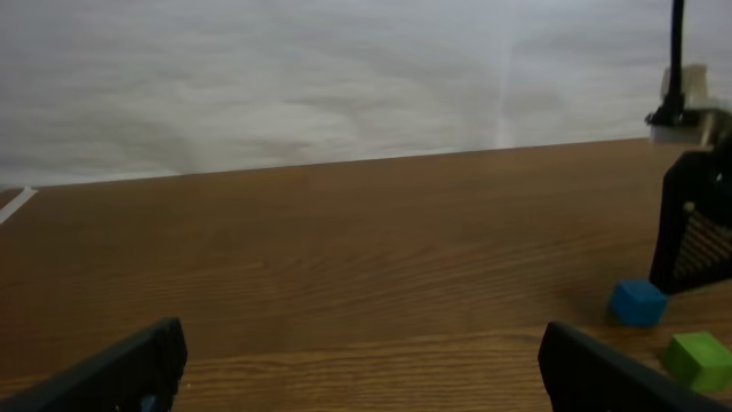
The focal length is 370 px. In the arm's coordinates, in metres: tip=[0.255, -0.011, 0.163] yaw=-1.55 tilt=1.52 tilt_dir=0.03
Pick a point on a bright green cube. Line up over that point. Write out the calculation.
Bright green cube: at (698, 358)
Where the gripper would land: below the picture
Error right in the picture ≈ 0.213 m
Error up in the picture ≈ 0.115 m
Picture right, in the arm's axes = (cos(yaw), sin(yaw)) = (cos(-1.55), sin(-1.55)) = (0.021, -1.000)
Picture up, in the arm's axes = (-sin(yaw), cos(yaw)) = (1.000, 0.021)
Move = error right · picture right + error up · picture up = 0.213 · (0.021, -1.000) + 0.115 · (1.000, 0.021) = (0.119, -0.211) m
Goal = tip + move = (0.255, -0.011) + (0.119, -0.211) = (0.374, -0.222) m
Distance to move = √(0.119² + (-0.211)²) = 0.242 m
Lined up to begin with (within 0.02 m)? 0.242 ≥ 0.02, so no
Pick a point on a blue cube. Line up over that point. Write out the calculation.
Blue cube: at (638, 302)
Where the gripper would land: below the picture
Error right in the picture ≈ 0.206 m
Error up in the picture ≈ 0.167 m
Picture right, in the arm's axes = (cos(yaw), sin(yaw)) = (cos(-1.55), sin(-1.55)) = (0.021, -1.000)
Picture up, in the arm's axes = (-sin(yaw), cos(yaw)) = (1.000, 0.021)
Move = error right · picture right + error up · picture up = 0.206 · (0.021, -1.000) + 0.167 · (1.000, 0.021) = (0.171, -0.202) m
Goal = tip + move = (0.255, -0.011) + (0.171, -0.202) = (0.426, -0.213) m
Distance to move = √(0.171² + (-0.202)²) = 0.265 m
Lined up to begin with (within 0.02 m)? 0.265 ≥ 0.02, so no
